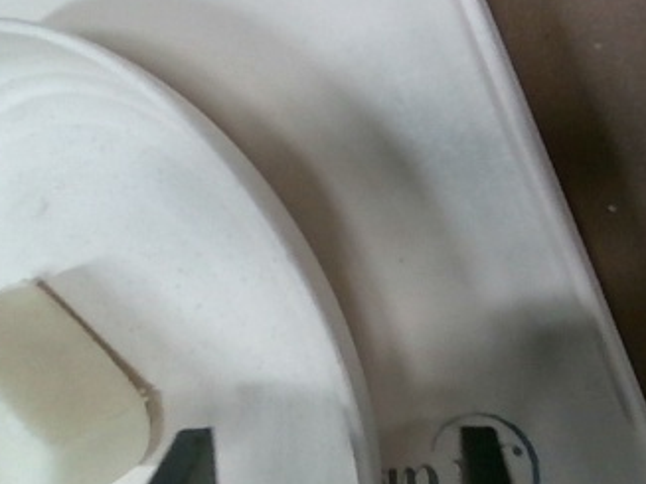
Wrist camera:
Along the viewing direction, how far away is the surface at (518, 180)? Answer in a sentence.
Answer: From the viewpoint of this photo, the surface at (518, 180) is 14.4 centimeters away.
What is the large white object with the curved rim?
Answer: A plate or shallow bowl
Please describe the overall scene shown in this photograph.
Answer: A white, round-rimmed dish holding a pale, cream-coloured block rests on a light, flat surface with a straight edge. Part of a dark printed design is visible on that surface near the bottom, and a brown area lies beyond its edge. Two dark gripper tips appear at the bottom of the view.
Let me know the depth of the spot located at (26, 392). Answer in a sentence.
Answer: Relative to the camera, the spot located at (26, 392) sits at a depth of 19.7 centimeters.
Estimate how far from the lens the surface at (34, 380) is. Answer in a sentence.
Answer: The camera sees the surface at (34, 380) at a depth of 20.1 centimeters.
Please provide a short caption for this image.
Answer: Pale block on a white dish
So is the plate located at (145, 164) further from the camera than 40 centimeters, would you say?
Answer: no
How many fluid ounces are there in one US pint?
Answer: 16 US fluid ounces
